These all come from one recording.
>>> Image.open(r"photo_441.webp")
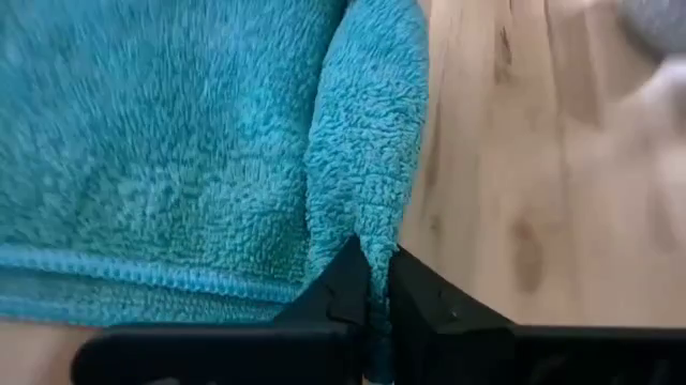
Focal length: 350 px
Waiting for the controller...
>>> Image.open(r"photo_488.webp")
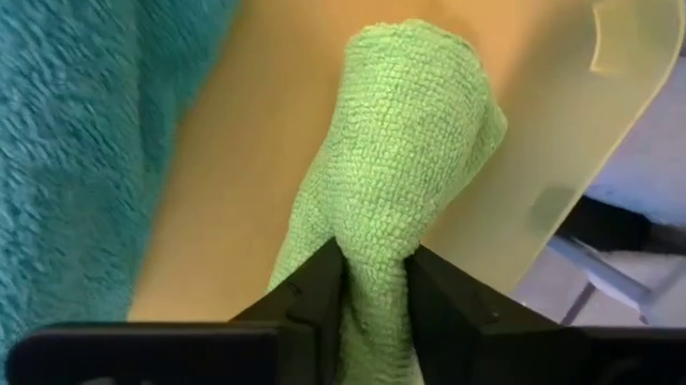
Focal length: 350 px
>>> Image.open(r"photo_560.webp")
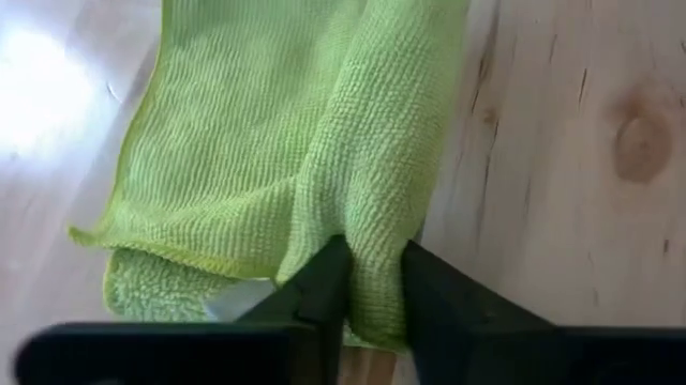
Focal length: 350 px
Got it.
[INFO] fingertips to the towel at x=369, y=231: 0.4 centimetres to the left, 1.6 centimetres up, 1.5 centimetres back
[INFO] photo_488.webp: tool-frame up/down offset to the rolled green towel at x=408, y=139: 3.9 centimetres up
